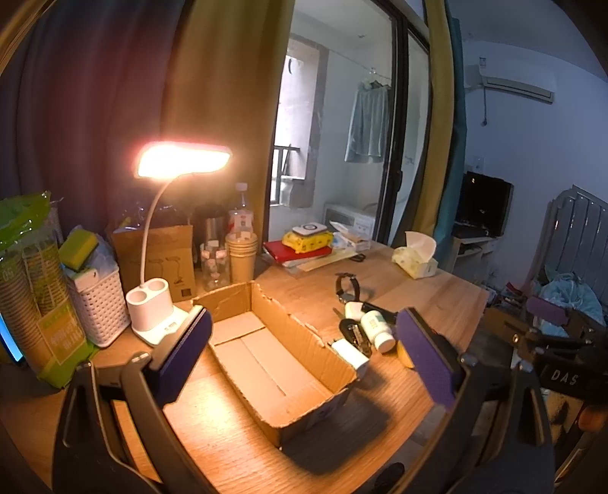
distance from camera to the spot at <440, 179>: 1.06 m
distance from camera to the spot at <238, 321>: 0.40 m
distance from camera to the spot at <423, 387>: 0.28 m
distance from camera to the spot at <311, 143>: 2.35 m
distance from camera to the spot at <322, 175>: 2.59 m
